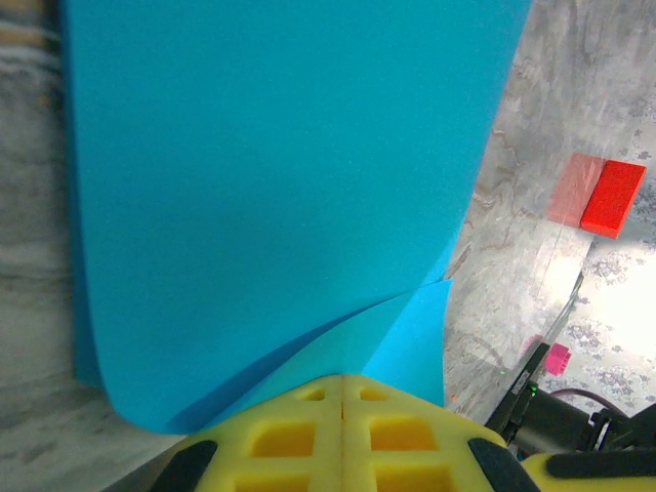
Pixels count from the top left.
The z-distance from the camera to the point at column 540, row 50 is 12.8 cm.
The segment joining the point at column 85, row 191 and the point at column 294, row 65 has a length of 3.2 cm.
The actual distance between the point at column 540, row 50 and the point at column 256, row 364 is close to 12.9 cm.
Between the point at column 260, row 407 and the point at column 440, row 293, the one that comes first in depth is the point at column 260, row 407.
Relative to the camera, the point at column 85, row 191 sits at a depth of 4.0 cm.
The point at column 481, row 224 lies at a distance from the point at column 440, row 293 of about 3.3 cm.
